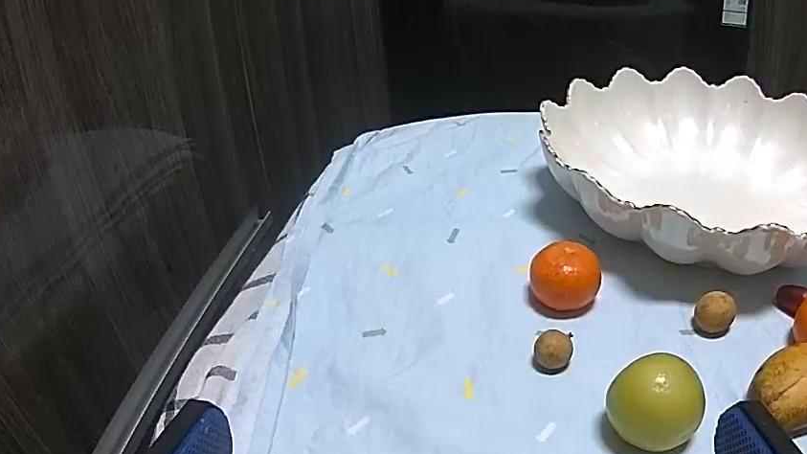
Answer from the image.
For the tangerine at (567,271), the width is 2 inches.
